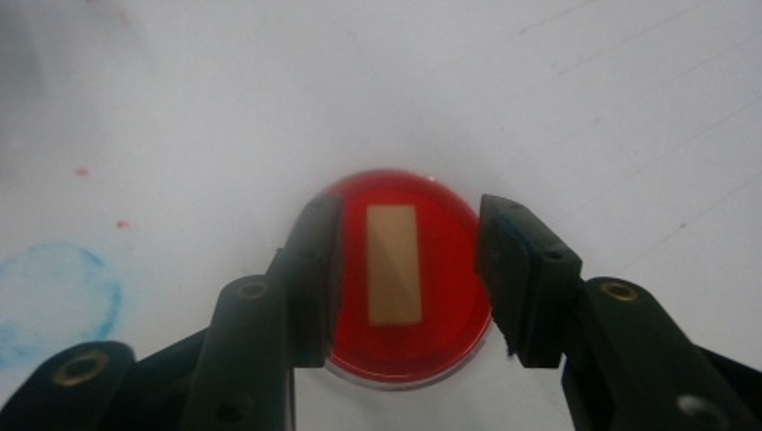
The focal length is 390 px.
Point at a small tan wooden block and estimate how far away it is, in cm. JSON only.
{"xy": [392, 223], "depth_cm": 14.5}
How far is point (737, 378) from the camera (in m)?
0.056
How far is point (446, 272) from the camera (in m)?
0.143
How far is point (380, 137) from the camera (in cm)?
17.3
